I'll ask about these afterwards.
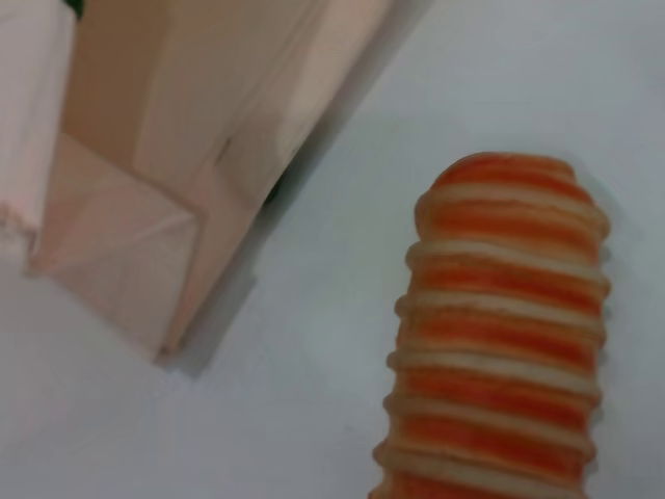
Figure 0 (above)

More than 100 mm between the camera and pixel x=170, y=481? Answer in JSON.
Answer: {"answer": true}
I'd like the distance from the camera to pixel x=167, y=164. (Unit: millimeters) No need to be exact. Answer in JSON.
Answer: {"answer_mm": 246}
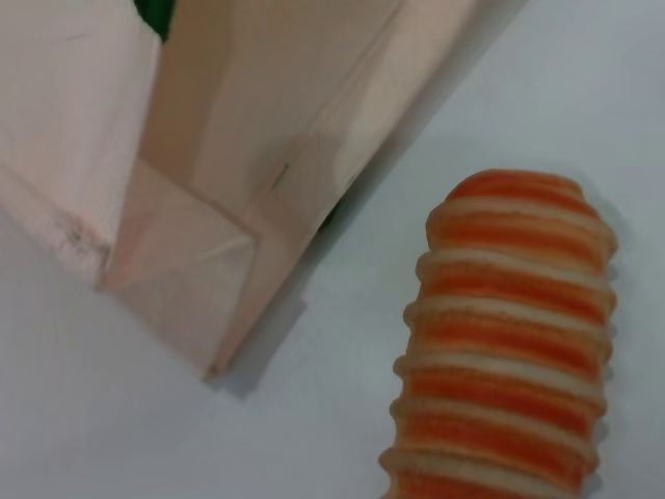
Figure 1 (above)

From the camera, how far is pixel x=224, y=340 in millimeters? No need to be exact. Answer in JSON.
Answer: {"answer_mm": 227}
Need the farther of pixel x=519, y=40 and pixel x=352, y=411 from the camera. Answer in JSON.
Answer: {"answer": "pixel x=519, y=40"}
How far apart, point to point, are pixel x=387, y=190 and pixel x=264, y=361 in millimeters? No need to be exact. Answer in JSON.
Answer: {"answer_mm": 81}
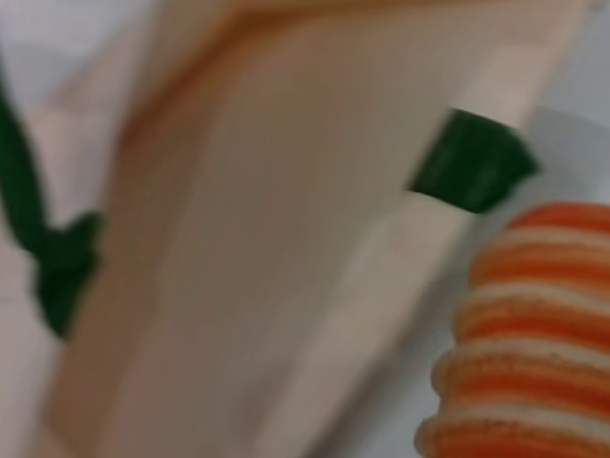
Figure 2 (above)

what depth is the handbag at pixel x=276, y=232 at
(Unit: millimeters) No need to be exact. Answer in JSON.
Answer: {"answer_mm": 356}
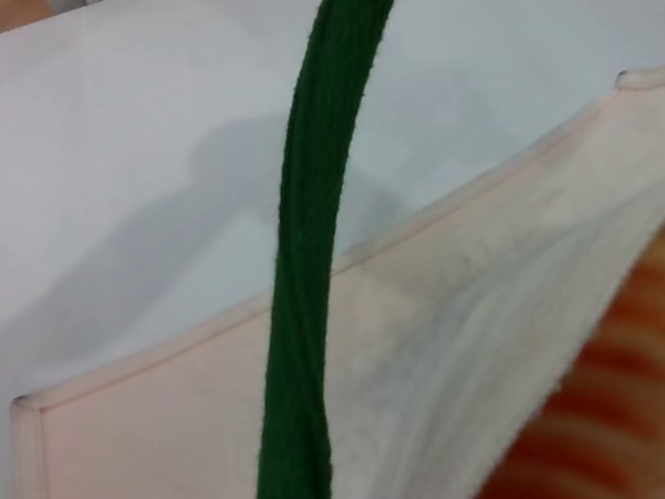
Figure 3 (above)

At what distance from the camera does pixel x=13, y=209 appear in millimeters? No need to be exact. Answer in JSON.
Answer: {"answer_mm": 408}
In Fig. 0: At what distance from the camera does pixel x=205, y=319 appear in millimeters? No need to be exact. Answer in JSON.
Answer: {"answer_mm": 235}
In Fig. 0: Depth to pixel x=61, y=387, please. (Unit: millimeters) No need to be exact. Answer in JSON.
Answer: {"answer_mm": 238}
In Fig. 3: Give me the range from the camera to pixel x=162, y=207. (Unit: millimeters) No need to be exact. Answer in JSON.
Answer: {"answer_mm": 386}
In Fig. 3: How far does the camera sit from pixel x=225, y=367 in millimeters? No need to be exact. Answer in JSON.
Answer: {"answer_mm": 313}
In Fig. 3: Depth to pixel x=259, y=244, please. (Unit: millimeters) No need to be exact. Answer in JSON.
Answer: {"answer_mm": 353}
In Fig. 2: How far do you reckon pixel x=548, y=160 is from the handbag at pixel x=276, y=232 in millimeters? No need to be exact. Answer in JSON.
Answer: {"answer_mm": 131}
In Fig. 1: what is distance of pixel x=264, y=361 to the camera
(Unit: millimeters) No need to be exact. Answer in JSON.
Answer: {"answer_mm": 233}
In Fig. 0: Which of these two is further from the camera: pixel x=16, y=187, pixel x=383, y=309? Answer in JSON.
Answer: {"answer": "pixel x=383, y=309"}
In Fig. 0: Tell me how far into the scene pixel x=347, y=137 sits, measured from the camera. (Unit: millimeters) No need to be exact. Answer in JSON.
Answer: {"answer_mm": 247}
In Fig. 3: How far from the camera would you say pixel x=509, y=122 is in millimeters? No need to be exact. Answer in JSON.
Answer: {"answer_mm": 381}
